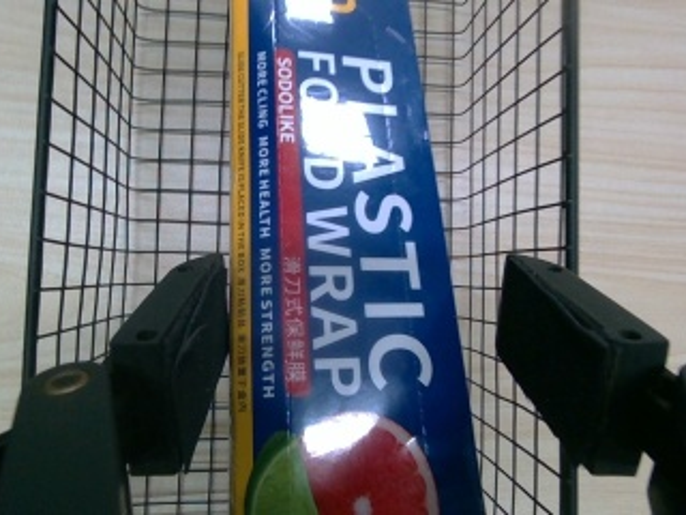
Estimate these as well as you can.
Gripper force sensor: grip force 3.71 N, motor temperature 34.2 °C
Question: the depth at the plastic wrap box at column 350, row 267? A rough figure will do.
Answer: About 9 cm

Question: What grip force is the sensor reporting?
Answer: The reported grip force is 3.71 N.

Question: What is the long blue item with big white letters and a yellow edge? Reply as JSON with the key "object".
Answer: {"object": "box of plastic food wrap"}

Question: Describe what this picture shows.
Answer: A blue box of plastic food wrap lies in a black wire basket on a light wood-grain surface, with two black gripper fingers on either side of it.

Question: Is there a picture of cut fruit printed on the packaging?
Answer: Yes, cut red and green fruit is printed on it.

